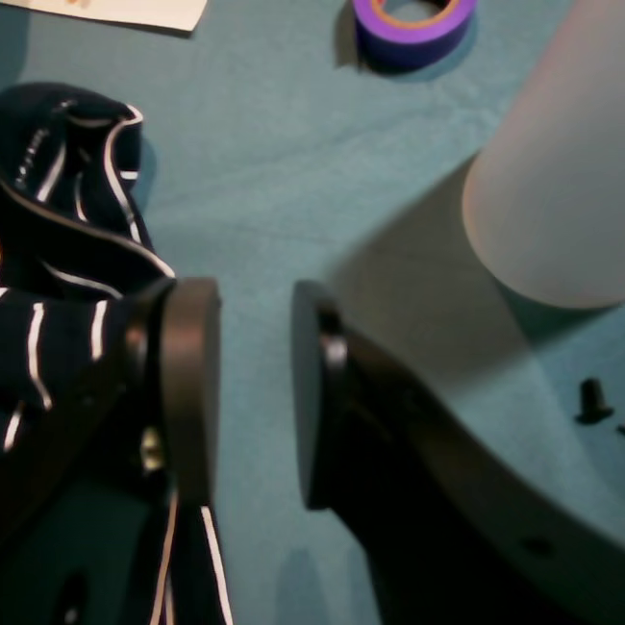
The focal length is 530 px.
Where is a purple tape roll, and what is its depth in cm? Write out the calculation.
Position in the image: (405, 44)
Opposite edges: (357, 34), (464, 34)
Size in the image = 464 - 357 = 107 px
Actual size ≈ 4.3 cm
Depth = focal length × actual size / size in the image = 530 × 4.3 / 107 = 21.3 cm
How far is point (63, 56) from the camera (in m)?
0.260
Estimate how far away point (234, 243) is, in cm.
22.4
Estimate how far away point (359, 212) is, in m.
0.216
